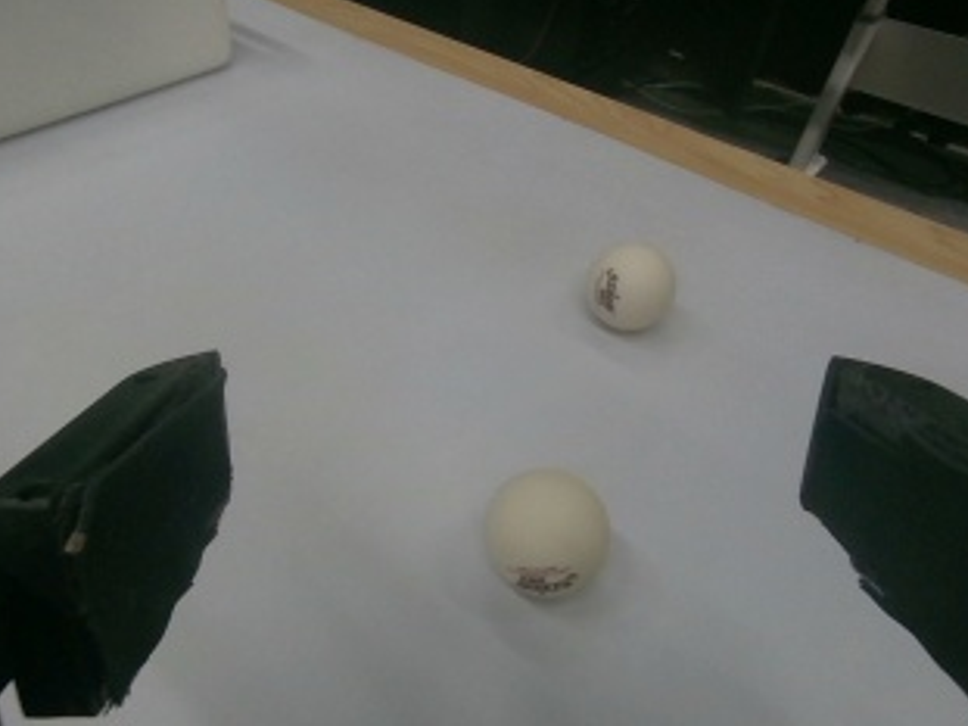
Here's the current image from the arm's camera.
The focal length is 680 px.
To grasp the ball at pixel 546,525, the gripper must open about four centimetres.
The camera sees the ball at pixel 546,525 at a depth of twenty centimetres.
